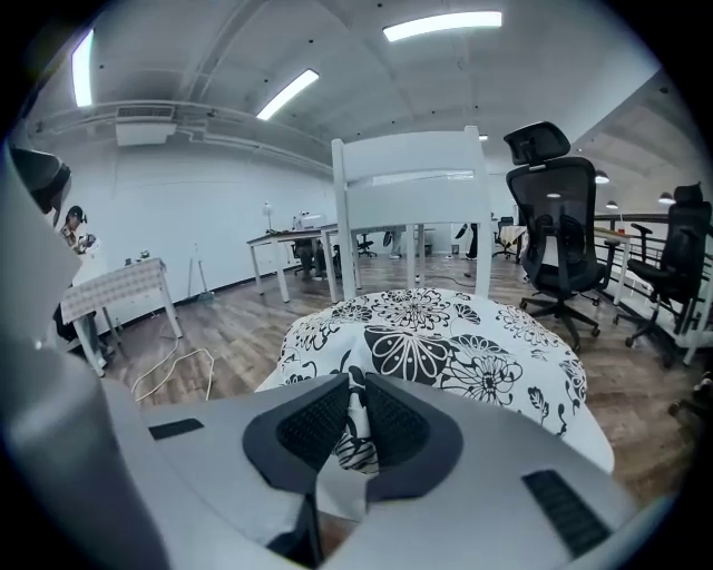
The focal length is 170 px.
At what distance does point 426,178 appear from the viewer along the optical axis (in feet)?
1.06

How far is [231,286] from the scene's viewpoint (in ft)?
9.84

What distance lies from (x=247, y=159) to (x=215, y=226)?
1.67 metres

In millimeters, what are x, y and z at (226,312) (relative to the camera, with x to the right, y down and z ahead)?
(-1534, 268, 1690)

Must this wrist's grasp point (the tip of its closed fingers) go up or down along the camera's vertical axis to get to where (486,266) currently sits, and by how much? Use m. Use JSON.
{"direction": "up", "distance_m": 0.104}

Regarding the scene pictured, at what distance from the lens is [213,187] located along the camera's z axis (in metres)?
2.37

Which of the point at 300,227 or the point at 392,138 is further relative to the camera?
the point at 300,227

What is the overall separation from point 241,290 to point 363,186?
323.3 centimetres

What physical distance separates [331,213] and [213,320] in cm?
456.2

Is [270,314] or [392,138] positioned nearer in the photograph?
[392,138]

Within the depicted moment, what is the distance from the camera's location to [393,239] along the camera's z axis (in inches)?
197.41

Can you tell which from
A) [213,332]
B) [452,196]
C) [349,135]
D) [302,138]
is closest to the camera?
[452,196]

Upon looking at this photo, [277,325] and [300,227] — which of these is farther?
[300,227]

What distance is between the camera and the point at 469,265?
9.370ft

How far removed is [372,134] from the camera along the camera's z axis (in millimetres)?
3869

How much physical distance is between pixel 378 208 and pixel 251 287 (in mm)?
3178

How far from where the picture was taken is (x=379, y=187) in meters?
0.35

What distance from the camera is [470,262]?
321.3cm

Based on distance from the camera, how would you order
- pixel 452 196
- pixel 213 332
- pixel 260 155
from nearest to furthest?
pixel 452 196, pixel 213 332, pixel 260 155

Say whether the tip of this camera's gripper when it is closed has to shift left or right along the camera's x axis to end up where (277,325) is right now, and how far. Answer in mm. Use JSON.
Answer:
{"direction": "left", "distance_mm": 657}

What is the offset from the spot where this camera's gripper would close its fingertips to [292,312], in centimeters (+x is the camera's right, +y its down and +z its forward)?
(-62.3, 17.0, 146.9)

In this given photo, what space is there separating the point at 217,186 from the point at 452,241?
6.22 m

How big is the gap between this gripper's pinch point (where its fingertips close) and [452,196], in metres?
0.39

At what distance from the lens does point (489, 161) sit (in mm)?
3421

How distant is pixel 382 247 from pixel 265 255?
3.63 meters

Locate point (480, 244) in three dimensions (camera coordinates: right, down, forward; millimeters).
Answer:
(274, -100, 319)

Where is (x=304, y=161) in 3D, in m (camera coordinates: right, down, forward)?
(-1.351, -3.296, 3.641)
